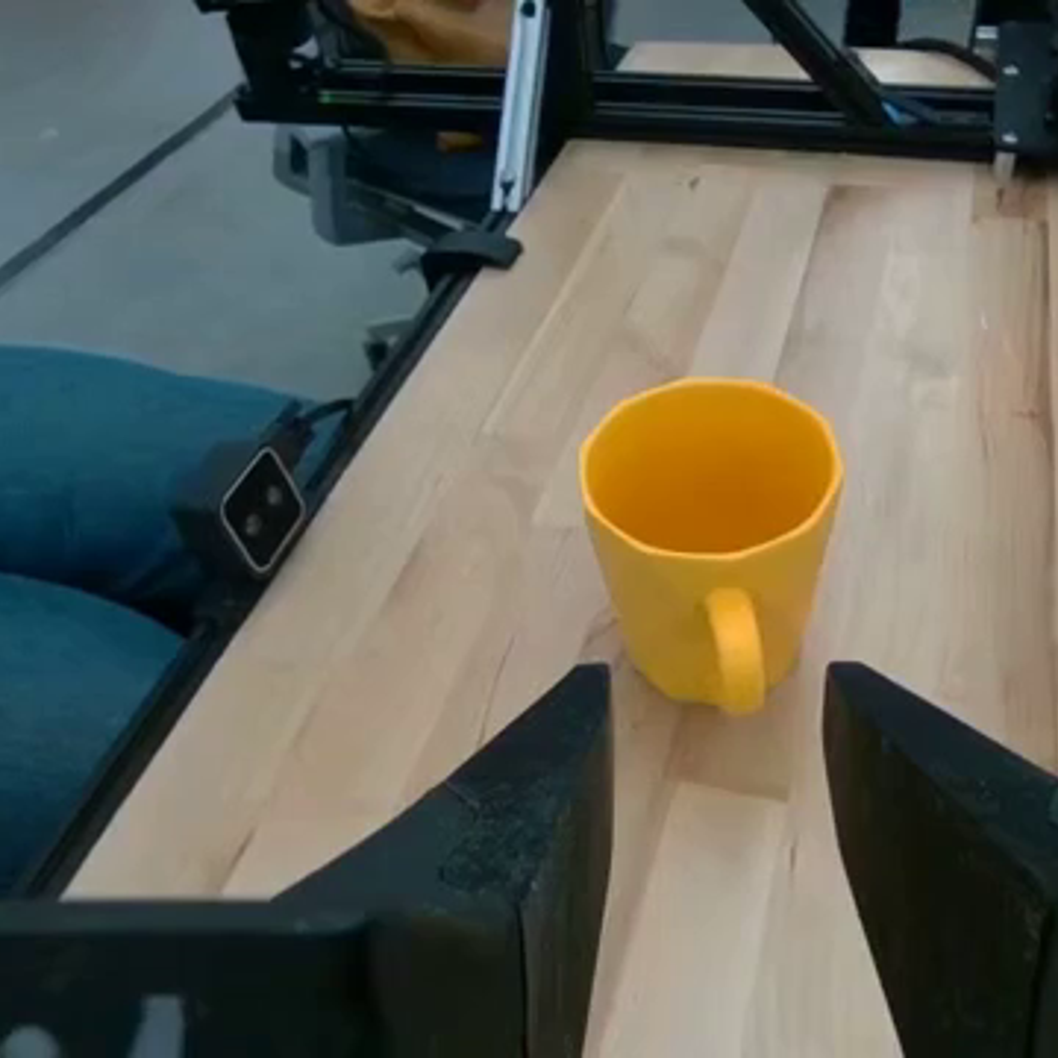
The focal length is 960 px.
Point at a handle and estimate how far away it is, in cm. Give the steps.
Pixel: (727, 603)
Endpoints: (728, 590), (747, 712)
Size in the image = √((747 - 728)² + (712 - 590)²) = 123 px
True size ≈ 3.9 cm
Distance = focal length × true size / size in the image = 960 × 3.9 / 123 = 30.4 cm
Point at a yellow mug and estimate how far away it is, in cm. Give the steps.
Pixel: (709, 454)
Endpoints: (656, 687), (733, 379)
Size in the image = √((733 - 656)² + (687 - 379)²) = 317 px
True size ≈ 11.9 cm
Distance = focal length × true size / size in the image = 960 × 11.9 / 317 = 36.0 cm
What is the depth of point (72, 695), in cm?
49.2
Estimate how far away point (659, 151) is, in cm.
68.5
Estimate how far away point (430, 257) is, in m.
0.595
